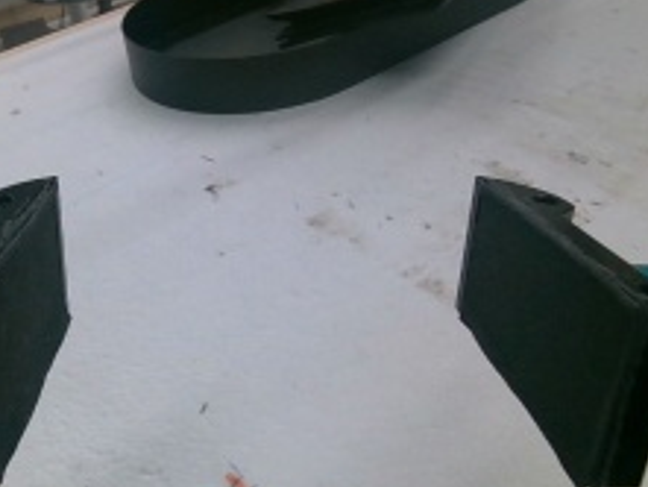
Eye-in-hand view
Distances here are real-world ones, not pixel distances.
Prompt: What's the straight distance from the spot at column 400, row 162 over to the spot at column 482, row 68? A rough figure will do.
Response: 10 cm

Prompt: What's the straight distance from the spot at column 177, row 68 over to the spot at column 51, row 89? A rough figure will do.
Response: 10 cm

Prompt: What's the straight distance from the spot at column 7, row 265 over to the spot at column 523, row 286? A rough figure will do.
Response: 7 cm

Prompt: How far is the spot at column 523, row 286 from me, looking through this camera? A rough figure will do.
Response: 10 cm

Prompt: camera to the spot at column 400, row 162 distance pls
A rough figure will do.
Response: 27 cm

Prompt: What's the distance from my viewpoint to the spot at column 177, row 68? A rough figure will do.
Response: 31 cm

